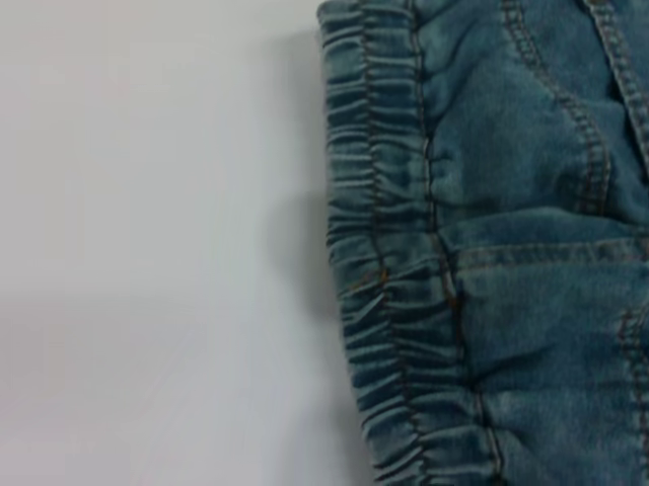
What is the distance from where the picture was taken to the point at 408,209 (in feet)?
0.839

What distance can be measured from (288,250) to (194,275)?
1.59 inches

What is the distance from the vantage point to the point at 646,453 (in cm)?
21.4

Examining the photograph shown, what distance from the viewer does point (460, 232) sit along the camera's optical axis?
0.244 metres

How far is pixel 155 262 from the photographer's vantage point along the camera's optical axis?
25.8cm

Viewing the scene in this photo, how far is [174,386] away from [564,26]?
0.762ft

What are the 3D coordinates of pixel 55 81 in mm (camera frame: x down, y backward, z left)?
(-77, -289, 122)

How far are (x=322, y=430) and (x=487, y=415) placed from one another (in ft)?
0.198

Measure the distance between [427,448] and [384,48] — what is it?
171 mm

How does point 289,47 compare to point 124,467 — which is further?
point 289,47

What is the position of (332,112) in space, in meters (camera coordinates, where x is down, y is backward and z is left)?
(-0.059, -0.274, -0.006)

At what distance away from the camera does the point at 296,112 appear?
0.281 m

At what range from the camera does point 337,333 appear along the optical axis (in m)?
0.247

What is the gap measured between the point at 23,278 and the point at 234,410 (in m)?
0.104

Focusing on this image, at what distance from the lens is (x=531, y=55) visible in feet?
0.914

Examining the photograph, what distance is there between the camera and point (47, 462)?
23.2 centimetres

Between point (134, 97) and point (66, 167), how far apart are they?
4.4 centimetres

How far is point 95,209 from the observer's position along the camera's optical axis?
0.875 ft

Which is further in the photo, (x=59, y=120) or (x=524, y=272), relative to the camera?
(x=59, y=120)

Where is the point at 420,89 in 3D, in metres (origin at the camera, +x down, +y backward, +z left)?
(-0.070, -0.276, -0.045)
